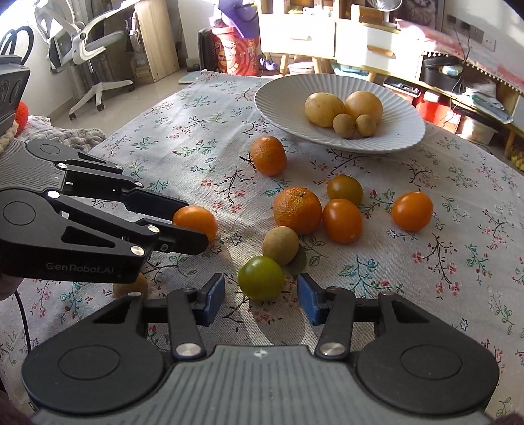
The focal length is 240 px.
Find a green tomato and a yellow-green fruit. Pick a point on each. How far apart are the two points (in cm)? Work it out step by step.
Green tomato: pixel (261, 278), depth ≈ 14.4 cm
Yellow-green fruit: pixel (281, 241), depth ≈ 16.3 cm
Difference across the image ≈ 2.5 cm
Depth difference = 16.3 − 14.4 = 1.9 cm
Distance = √(difference across the image² + depth difference²) = √(2.5² + 1.9²) = 3.1 cm
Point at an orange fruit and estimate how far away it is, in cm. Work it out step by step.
Position in the image: (297, 208)
Edges: (275, 199), (321, 219)
Span in pixels = √((321 − 275)² + (219 − 199)²) = 50 px
Actual span ≈ 3.8 cm
Depth = focal length × actual span ÷ span in pixels = 240 × 3.8 ÷ 50 = 18.2 cm
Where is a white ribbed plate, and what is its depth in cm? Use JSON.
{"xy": [281, 99], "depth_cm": 28.4}
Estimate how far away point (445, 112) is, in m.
0.803
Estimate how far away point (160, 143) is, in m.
0.282
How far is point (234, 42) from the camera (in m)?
1.061
